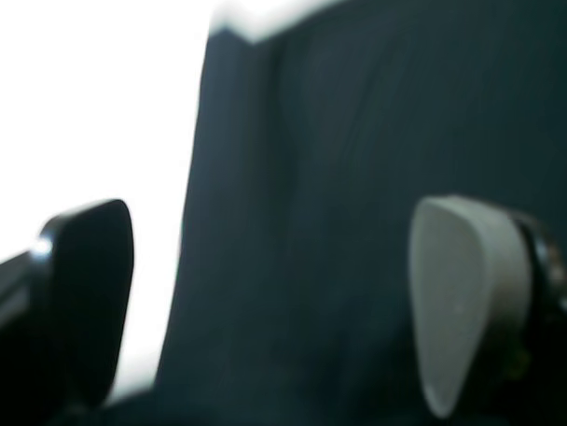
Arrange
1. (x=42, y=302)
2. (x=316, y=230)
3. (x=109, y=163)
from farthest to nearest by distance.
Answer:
1. (x=109, y=163)
2. (x=316, y=230)
3. (x=42, y=302)

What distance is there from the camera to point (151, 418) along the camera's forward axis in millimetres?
211

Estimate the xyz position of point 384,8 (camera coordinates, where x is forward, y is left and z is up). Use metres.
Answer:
(0.249, -0.047, 0.095)

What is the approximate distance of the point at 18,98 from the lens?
1.071 feet

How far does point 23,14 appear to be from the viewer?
35.5cm

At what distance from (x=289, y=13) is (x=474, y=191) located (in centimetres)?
13.8

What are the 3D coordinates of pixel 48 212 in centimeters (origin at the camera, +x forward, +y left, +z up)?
(28.0, 13.0, 0.0)

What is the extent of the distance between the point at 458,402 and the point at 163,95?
0.237 metres

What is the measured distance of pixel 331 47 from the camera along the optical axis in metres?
0.253

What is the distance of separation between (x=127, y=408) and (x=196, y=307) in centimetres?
5.7

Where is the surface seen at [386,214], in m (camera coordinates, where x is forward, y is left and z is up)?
(0.195, -0.039, -0.001)

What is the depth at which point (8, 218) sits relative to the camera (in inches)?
11.43

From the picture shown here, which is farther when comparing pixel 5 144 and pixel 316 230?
pixel 5 144

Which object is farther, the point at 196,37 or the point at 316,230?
the point at 196,37

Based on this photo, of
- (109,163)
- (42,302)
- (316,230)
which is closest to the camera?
(42,302)

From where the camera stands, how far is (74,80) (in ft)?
1.022

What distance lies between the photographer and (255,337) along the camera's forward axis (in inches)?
7.53

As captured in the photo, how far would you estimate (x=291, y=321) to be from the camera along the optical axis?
0.190m

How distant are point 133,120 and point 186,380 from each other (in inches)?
5.81

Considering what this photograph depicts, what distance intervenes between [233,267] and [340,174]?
0.058 meters

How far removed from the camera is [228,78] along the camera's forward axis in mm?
264

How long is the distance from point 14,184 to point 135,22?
0.119 metres
